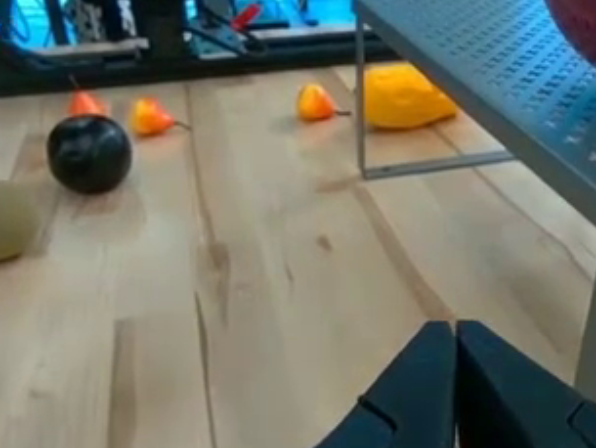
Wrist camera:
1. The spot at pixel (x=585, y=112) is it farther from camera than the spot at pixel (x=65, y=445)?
no
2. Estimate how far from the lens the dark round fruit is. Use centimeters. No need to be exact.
49 centimeters
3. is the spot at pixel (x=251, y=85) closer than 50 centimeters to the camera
no
